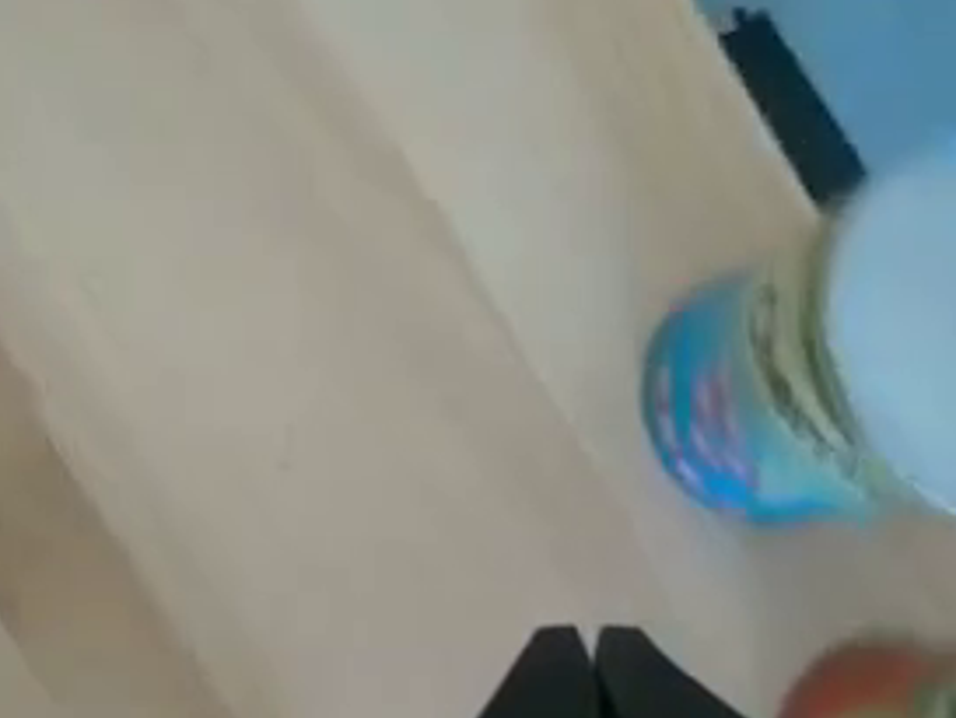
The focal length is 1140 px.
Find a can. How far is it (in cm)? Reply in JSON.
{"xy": [835, 408], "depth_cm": 19.9}
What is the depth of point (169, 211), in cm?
27.0
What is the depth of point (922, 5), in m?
1.406
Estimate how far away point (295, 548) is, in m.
0.270
